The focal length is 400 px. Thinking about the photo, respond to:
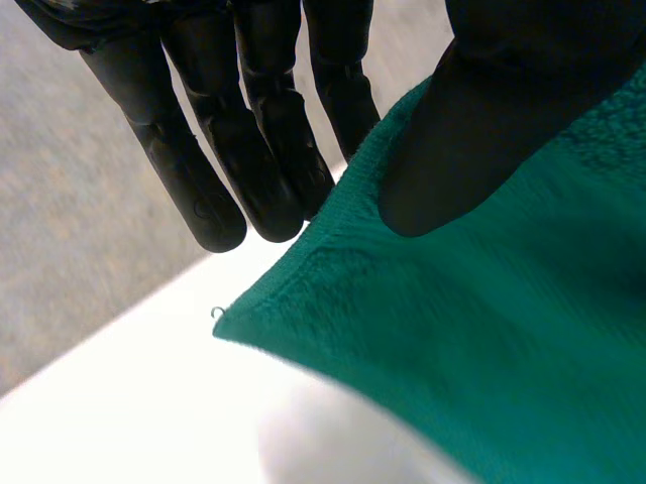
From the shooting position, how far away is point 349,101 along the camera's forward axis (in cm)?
14.7

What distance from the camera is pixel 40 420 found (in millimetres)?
410

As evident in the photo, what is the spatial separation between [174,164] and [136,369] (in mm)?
357

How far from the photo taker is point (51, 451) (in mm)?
349

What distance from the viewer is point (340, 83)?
146 mm

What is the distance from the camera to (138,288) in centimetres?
58.1

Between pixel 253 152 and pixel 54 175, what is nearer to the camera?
pixel 253 152

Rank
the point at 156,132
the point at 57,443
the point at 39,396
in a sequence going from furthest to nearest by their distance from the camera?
the point at 39,396
the point at 57,443
the point at 156,132

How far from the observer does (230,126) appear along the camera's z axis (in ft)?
0.42

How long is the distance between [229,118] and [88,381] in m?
0.43

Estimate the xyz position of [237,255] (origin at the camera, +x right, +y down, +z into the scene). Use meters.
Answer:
(-0.121, 0.015, 0.559)

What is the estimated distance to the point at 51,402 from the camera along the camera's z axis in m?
0.44

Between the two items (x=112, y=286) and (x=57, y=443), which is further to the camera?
(x=112, y=286)

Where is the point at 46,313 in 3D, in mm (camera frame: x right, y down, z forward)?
(-379, 93, 537)

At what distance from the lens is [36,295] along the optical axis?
1.732ft

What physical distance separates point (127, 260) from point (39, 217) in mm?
120

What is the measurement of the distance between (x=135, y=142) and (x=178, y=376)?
340mm

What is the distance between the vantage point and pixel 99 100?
1.686ft

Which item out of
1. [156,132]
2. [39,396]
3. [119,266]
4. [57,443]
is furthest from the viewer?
[119,266]

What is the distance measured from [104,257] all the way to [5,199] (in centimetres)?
13.3

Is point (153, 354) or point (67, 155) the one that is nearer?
point (153, 354)

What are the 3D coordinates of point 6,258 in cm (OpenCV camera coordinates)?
(-40.9, 1.7, 50.5)

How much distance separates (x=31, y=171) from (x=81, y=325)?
8.55 inches
